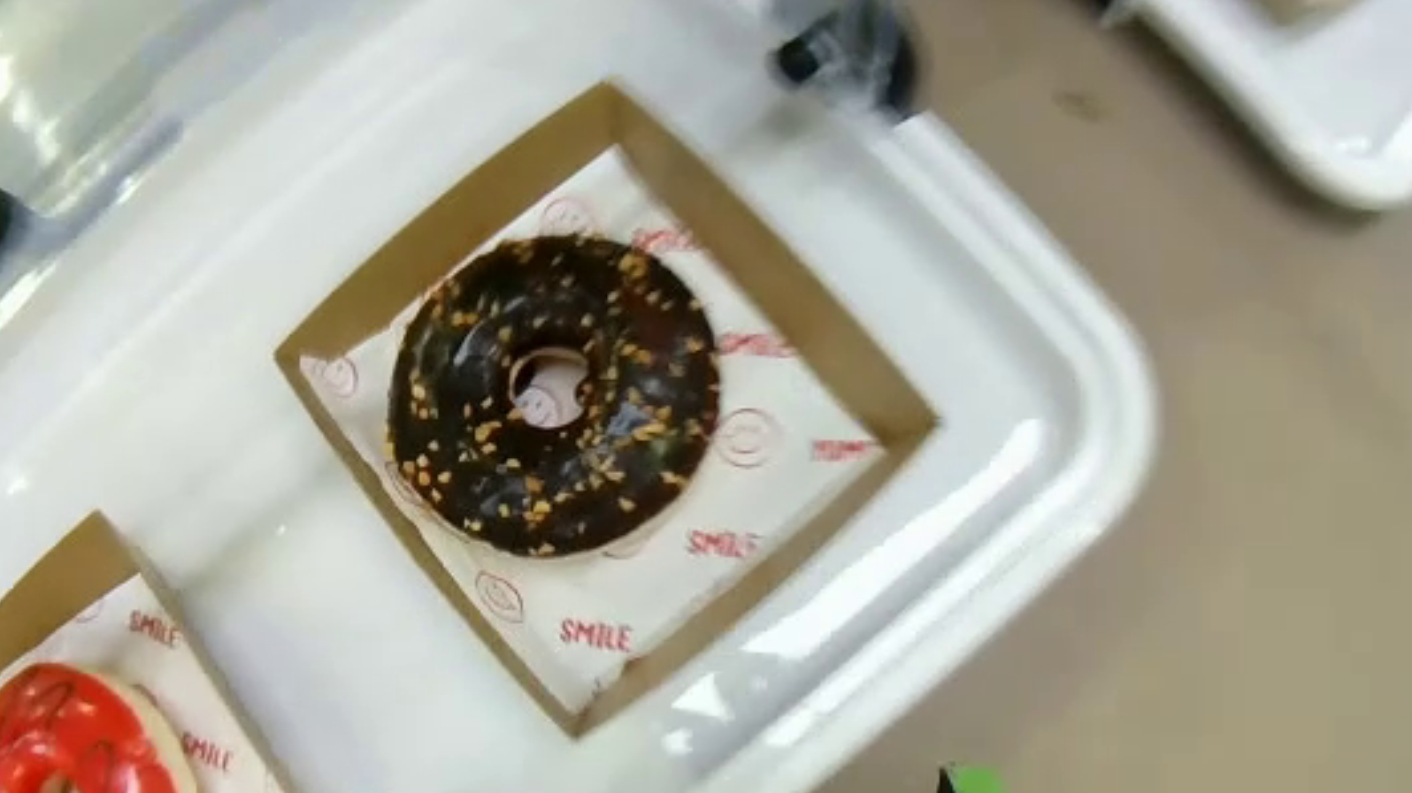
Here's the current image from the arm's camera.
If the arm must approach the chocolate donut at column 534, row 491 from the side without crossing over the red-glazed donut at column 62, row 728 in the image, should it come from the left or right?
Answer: right
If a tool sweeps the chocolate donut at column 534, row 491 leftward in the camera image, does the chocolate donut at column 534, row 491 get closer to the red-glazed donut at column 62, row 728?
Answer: yes
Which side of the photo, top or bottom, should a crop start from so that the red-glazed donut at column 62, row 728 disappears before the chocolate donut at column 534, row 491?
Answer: bottom
